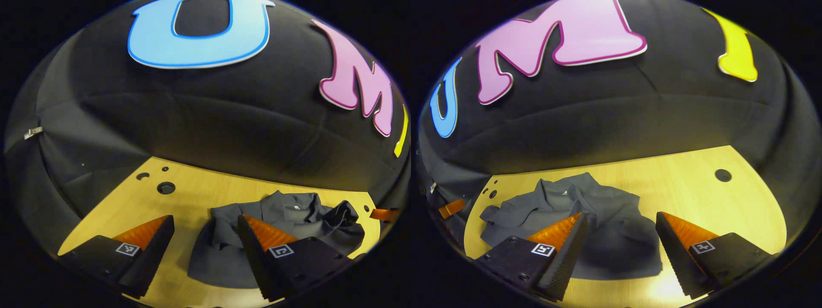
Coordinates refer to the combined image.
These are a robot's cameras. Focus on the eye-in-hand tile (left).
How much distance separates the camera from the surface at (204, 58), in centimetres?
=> 18.6 centimetres
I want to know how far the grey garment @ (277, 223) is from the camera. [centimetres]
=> 25.1 centimetres
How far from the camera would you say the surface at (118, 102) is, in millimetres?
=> 309 millimetres
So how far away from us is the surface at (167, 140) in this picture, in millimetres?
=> 389 millimetres
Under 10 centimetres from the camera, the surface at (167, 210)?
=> no
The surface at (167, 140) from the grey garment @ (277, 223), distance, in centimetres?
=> 39.1 centimetres
